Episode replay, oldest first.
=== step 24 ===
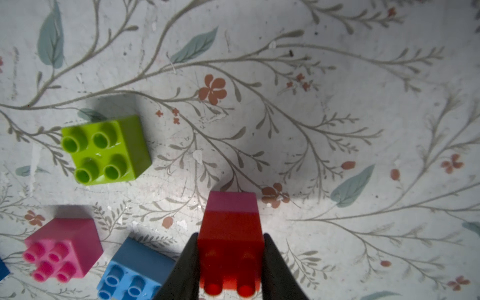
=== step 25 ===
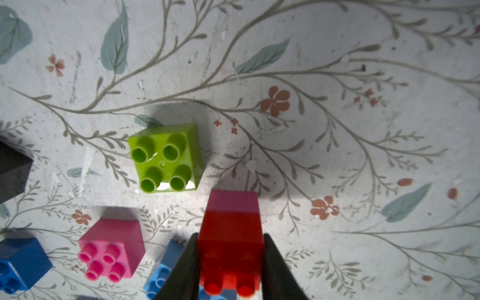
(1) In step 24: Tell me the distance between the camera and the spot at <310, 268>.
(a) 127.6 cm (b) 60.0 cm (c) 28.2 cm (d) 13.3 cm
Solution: (d) 13.3 cm
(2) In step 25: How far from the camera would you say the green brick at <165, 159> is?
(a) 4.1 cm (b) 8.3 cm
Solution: (b) 8.3 cm
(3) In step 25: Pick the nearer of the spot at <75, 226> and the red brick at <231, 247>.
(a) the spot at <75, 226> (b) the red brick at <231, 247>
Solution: (b) the red brick at <231, 247>
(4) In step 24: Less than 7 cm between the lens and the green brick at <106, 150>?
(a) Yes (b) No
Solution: (b) No
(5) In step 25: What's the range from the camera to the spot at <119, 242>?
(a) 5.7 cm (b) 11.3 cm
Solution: (b) 11.3 cm
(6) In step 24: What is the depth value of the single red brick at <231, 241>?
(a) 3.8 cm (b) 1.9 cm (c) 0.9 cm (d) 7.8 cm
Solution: (d) 7.8 cm
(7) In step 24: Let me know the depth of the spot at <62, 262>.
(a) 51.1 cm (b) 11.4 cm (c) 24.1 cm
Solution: (b) 11.4 cm
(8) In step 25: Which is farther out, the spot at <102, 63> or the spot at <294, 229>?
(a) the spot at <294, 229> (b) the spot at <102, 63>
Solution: (a) the spot at <294, 229>
